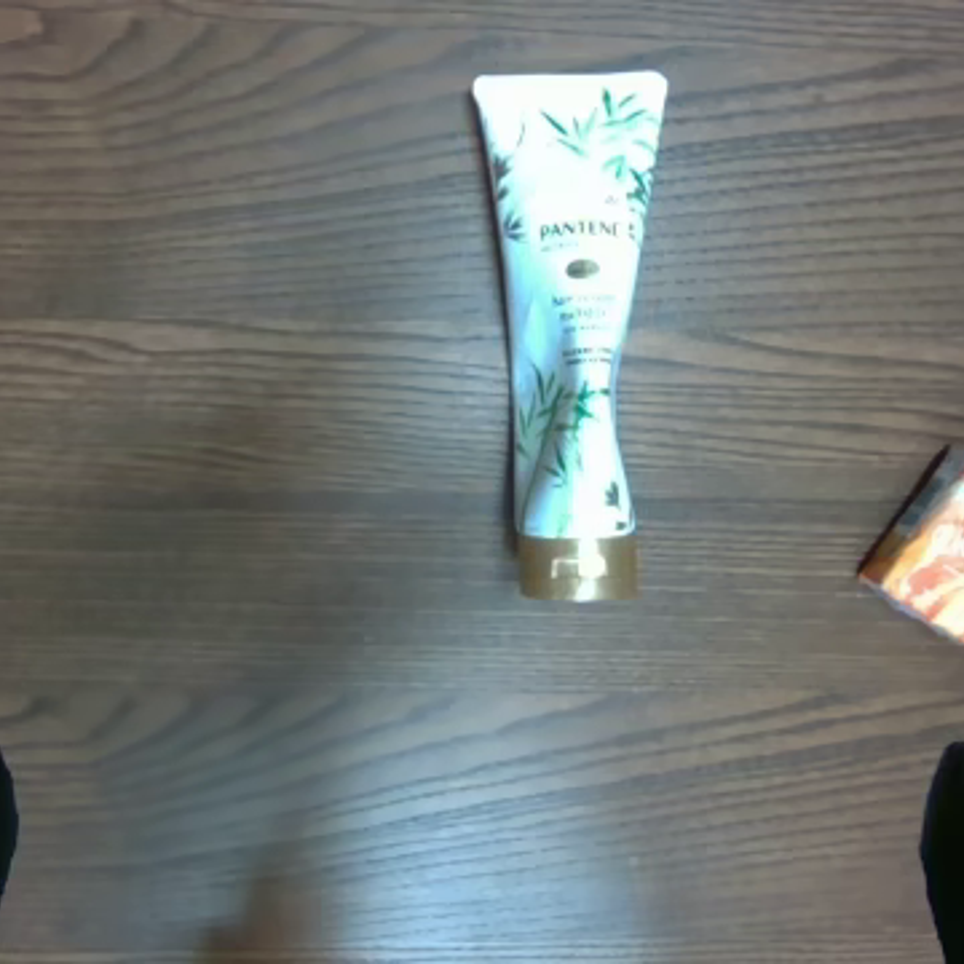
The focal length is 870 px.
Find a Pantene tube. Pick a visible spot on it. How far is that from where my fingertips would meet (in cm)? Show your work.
Where the fingertips would meet: pixel (442, 792), depth ≈ 9.5 cm
Pantene tube: pixel (571, 322), depth ≈ 34.1 cm
Ahead = object depth - fingertip depth = 34.1 - 9.5 = 24.6 cm
Right of the fingertips ≈ 4.8 cm
Down from the fingertips ≈ -9.7 cm
Distance = √(ahead² + right² + down²) = √(24.6² + 4.8² + (-9.7)²) = 26.9 cm
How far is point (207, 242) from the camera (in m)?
0.362
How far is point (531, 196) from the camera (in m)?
0.342
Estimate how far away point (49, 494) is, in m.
0.369
